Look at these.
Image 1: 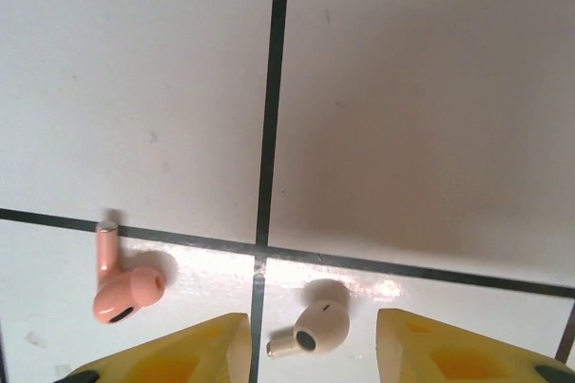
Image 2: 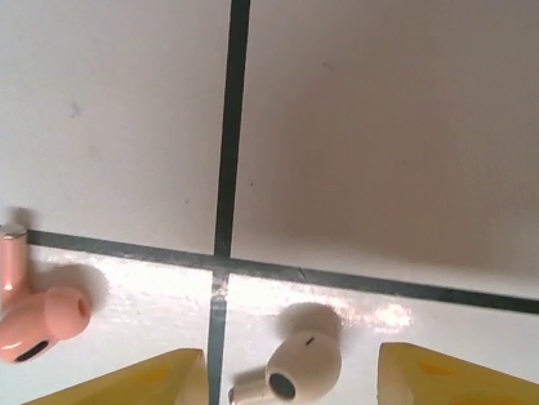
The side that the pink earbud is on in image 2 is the left.
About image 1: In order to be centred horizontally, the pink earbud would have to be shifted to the right.
